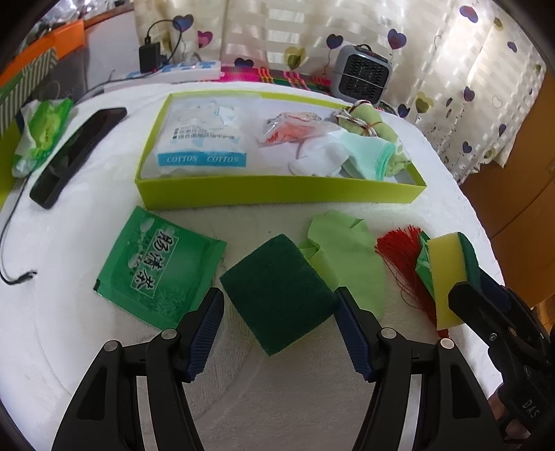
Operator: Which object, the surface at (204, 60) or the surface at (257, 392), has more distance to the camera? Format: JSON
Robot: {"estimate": "surface at (204, 60)"}
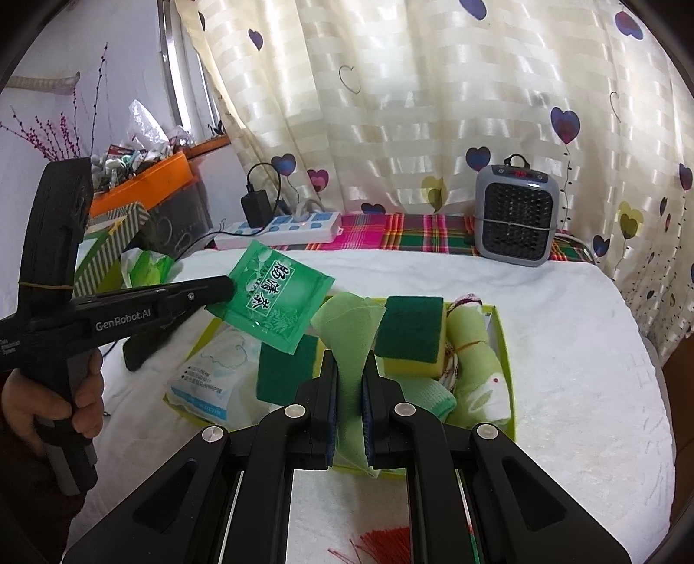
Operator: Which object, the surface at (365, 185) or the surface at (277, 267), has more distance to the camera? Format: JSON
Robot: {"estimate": "surface at (365, 185)"}
